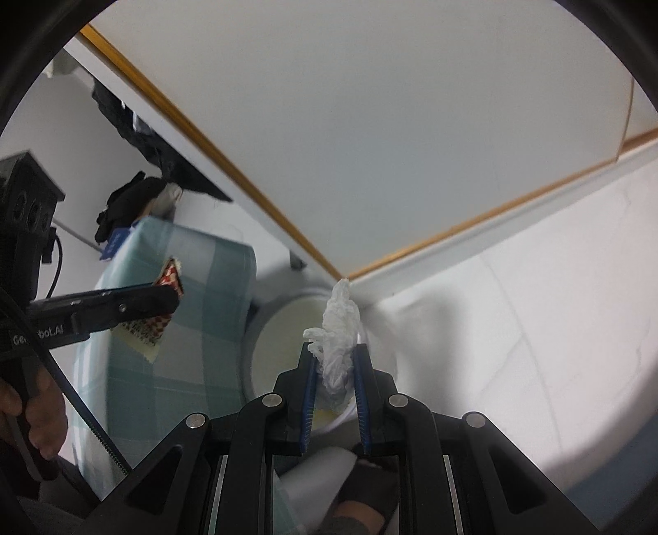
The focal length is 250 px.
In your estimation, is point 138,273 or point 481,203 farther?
point 481,203

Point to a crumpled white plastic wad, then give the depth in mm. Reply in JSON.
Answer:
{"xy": [339, 329], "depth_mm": 133}

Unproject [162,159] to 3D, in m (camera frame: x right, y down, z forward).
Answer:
(-0.271, -0.199, 0.293)

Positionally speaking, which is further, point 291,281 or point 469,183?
point 291,281

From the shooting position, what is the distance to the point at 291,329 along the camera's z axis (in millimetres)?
372

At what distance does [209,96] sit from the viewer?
0.455 ft

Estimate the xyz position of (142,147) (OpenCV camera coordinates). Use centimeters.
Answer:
(-31.9, -22.9, 28.0)

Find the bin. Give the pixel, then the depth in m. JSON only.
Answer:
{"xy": [288, 303], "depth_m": 0.360}

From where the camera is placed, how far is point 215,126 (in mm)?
163

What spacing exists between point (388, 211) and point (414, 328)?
0.256 metres

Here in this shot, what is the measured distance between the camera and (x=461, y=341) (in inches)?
16.50

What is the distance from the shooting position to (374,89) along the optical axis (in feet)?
0.548

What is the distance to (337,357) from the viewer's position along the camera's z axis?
11.9cm

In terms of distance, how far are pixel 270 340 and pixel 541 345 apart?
48.1cm

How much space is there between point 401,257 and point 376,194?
14.6 centimetres

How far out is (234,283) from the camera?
0.365m

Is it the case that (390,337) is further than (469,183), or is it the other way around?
(390,337)

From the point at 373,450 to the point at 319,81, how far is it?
0.230 meters

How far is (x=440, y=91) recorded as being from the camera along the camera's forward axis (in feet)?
0.559
